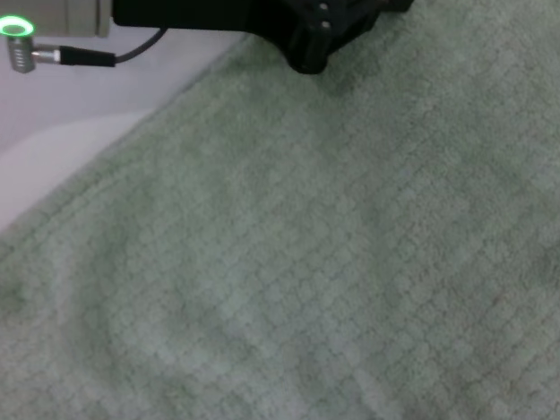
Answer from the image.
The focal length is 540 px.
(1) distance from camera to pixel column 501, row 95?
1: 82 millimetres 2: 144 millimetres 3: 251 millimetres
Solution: 3
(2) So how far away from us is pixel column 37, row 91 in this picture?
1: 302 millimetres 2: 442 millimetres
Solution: 1
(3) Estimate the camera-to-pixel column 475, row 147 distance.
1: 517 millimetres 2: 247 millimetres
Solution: 2
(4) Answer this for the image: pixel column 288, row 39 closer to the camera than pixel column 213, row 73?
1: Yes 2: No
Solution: 1
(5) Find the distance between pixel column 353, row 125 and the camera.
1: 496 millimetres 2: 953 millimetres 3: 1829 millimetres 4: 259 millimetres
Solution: 4
